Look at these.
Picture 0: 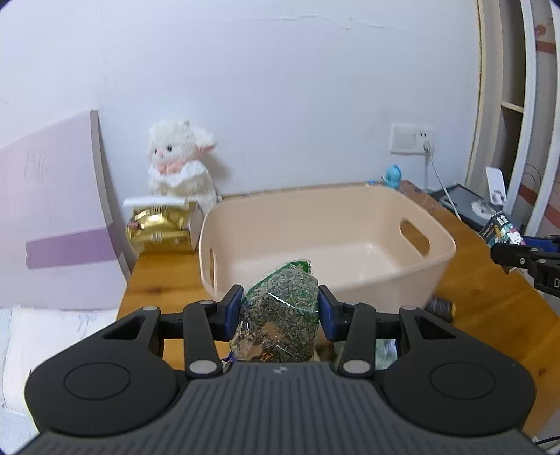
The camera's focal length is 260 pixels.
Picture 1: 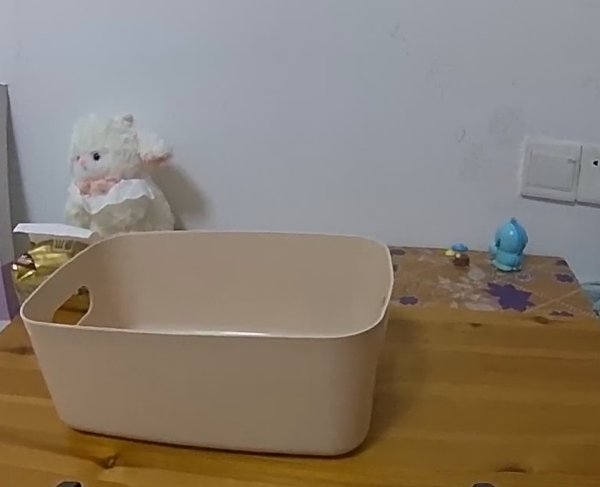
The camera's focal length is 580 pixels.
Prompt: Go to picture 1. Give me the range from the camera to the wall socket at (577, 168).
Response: It's roughly 75.9 cm from the lens.

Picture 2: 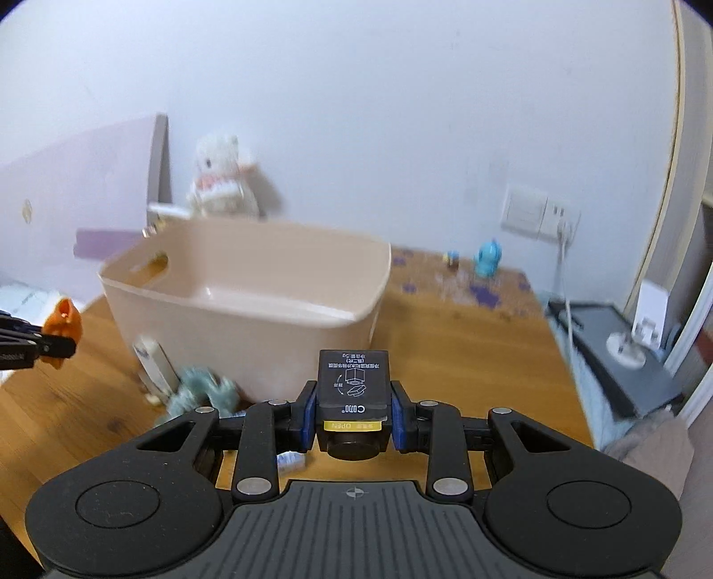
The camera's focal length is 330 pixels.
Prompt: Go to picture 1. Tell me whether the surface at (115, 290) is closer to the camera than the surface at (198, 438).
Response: No

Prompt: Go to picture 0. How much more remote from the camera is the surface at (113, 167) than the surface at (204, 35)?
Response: Something like 10.6 cm.

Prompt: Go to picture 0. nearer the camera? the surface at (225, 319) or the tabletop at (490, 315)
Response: The closer one is the surface at (225, 319).

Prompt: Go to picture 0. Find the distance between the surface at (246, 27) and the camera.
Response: The depth is 45.6 cm.

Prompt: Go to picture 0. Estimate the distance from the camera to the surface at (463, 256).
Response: Looks like 41.2 cm.

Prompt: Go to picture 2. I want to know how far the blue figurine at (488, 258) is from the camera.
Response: Roughly 57.0 cm from the viewpoint.

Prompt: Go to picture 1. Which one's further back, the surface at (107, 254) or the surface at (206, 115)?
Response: The surface at (206, 115).

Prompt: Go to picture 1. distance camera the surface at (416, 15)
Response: Roughly 72.4 cm from the viewpoint.

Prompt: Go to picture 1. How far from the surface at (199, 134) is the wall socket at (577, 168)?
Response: Roughly 53.9 cm in a straight line.

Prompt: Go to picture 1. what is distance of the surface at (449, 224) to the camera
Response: Its depth is about 81.8 cm.

